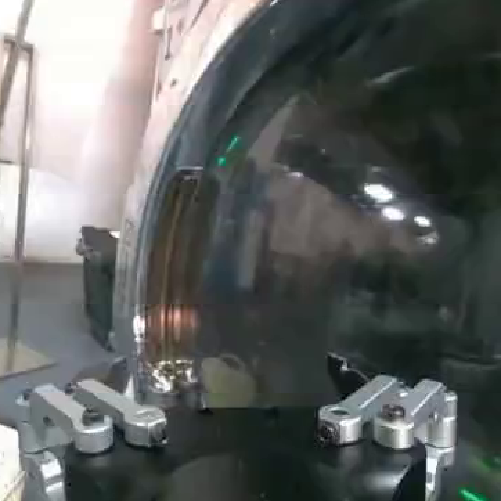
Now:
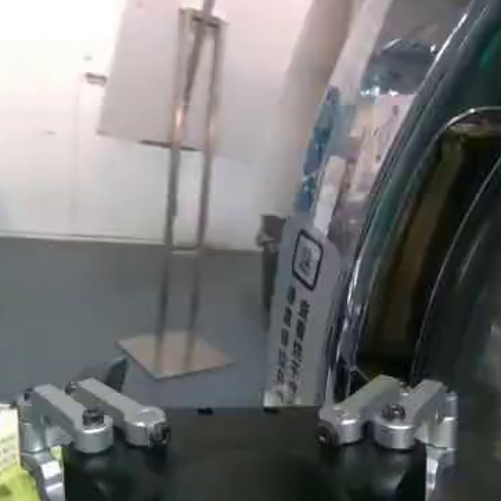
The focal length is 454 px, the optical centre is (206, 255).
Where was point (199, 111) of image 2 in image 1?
[15, 127]
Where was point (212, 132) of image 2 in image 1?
[28, 147]
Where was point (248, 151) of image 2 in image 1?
[64, 166]
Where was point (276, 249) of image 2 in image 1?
[94, 257]
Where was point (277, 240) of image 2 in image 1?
[95, 249]
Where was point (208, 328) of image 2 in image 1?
[29, 335]
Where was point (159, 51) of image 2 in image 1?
out of view
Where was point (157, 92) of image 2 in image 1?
out of view
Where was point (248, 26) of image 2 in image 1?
[61, 54]
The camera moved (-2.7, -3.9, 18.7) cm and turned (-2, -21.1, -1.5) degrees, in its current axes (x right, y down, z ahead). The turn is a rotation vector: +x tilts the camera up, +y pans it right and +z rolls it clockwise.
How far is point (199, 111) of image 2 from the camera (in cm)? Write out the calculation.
Match in image 1: (15, 127)
Lens distortion: small
Without the rotation = (15, 127) rotated by (2, 21.1, 1.5) degrees = (195, 118)
Parallax in y = 118 - 111 = 7 px, too small to triangulate
Depth by eye ~ 136.9 cm
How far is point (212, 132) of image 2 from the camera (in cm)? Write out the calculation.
Match in image 1: (28, 147)
Lens distortion: small
Without the rotation = (28, 147) rotated by (2, 21.1, 1.5) degrees = (206, 136)
Parallax in x = 206 - 212 = -6 px, too small to triangulate
Depth by eye ~ 140.5 cm
